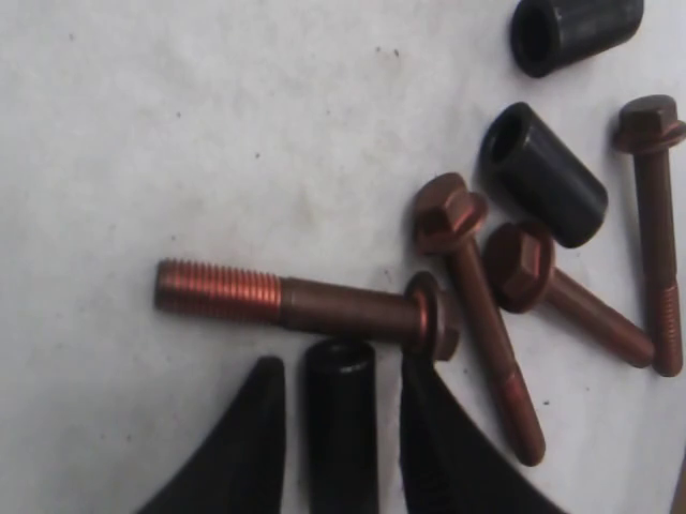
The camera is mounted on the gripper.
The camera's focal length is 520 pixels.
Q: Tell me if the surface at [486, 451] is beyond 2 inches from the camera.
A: yes
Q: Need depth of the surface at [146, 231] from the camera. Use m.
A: 0.100
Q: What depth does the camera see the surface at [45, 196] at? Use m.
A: 0.093
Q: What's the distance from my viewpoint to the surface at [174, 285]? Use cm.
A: 9.8
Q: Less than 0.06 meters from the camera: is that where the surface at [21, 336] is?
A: no
